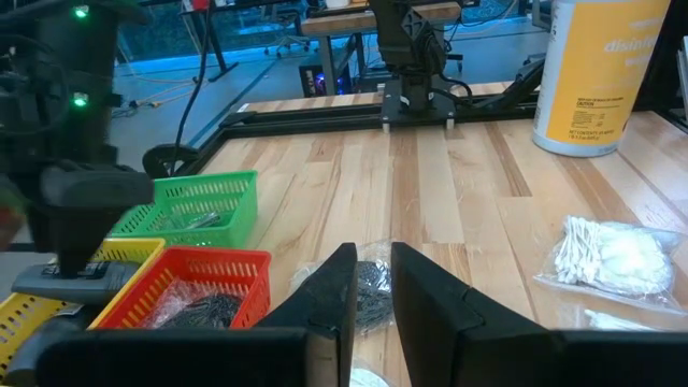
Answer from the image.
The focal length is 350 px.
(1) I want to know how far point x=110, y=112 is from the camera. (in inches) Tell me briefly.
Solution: Point x=110, y=112 sits 10.5 in from the camera.
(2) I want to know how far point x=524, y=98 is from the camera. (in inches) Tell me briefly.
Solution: Point x=524, y=98 sits 22.1 in from the camera.
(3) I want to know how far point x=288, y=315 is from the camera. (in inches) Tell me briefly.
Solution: Point x=288, y=315 sits 2.4 in from the camera.
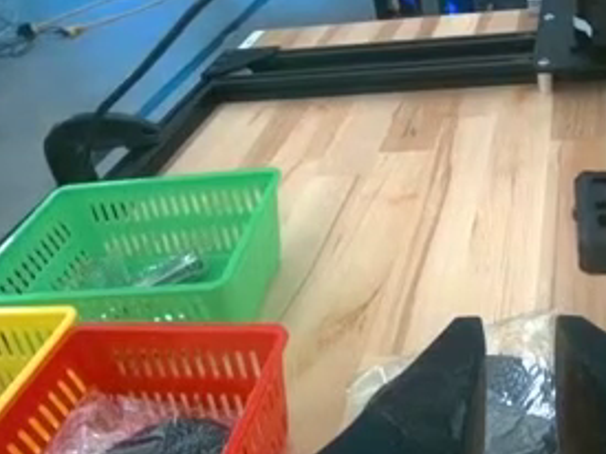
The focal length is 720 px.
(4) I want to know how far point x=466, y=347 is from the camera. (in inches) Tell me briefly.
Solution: Point x=466, y=347 sits 3.5 in from the camera.
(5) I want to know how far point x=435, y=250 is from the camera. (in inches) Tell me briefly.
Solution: Point x=435, y=250 sits 17.2 in from the camera.
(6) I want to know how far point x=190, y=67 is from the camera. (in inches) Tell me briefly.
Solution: Point x=190, y=67 sits 131.5 in from the camera.
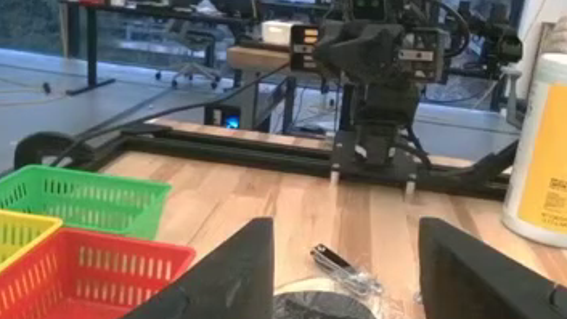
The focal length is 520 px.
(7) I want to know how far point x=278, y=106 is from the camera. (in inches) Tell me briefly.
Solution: Point x=278, y=106 sits 120.4 in from the camera.
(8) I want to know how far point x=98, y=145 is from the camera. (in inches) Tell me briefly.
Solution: Point x=98, y=145 sits 29.1 in from the camera.
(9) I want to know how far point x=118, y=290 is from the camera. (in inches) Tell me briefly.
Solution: Point x=118, y=290 sits 16.1 in from the camera.
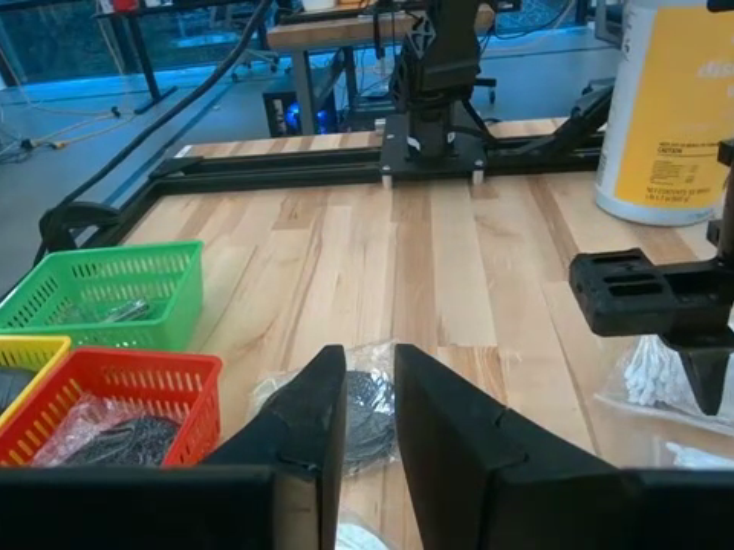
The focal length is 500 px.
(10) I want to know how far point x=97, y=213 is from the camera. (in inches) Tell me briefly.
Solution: Point x=97, y=213 sits 21.9 in from the camera.
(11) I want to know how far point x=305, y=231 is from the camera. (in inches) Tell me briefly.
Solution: Point x=305, y=231 sits 21.3 in from the camera.
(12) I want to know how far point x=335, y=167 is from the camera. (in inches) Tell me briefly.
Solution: Point x=335, y=167 sits 25.4 in from the camera.
